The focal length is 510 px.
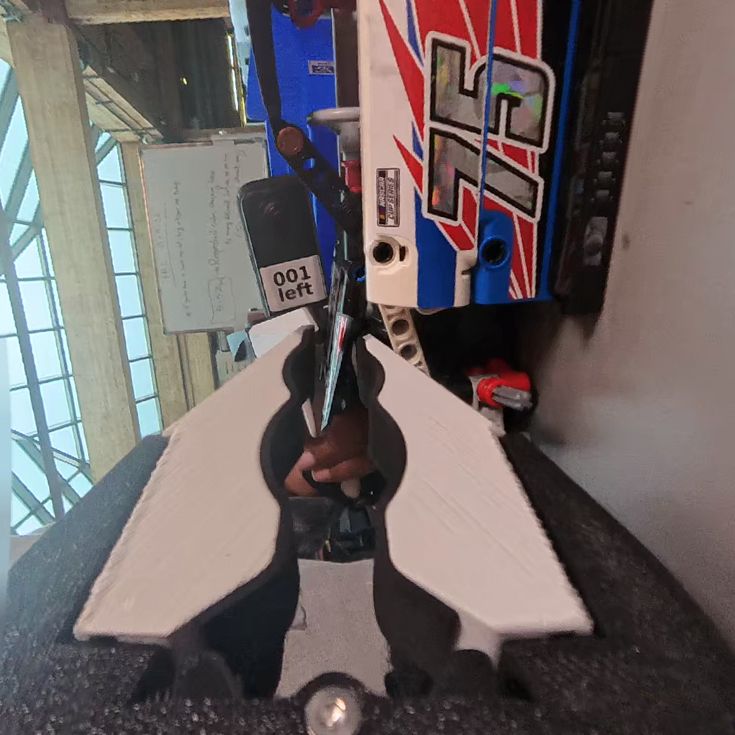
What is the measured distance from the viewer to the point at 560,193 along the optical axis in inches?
4.49

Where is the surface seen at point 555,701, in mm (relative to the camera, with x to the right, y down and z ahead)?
(20, 37, 56)

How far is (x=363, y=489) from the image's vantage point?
0.297 metres

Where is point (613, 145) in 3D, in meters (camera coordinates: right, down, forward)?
(0.046, -0.042, 0.103)

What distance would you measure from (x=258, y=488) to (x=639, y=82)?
0.099 meters

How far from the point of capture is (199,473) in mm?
84

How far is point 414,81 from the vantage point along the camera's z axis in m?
0.108

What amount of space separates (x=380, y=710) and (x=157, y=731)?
2.2 cm

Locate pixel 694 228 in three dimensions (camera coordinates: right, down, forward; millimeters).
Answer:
(52, -22, 86)

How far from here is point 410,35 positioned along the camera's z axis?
0.106m

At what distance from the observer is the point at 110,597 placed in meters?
0.064

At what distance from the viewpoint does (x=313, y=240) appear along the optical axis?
1.075 feet

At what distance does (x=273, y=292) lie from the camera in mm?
331

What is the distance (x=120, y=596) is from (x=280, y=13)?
123mm

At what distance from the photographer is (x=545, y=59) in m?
0.107
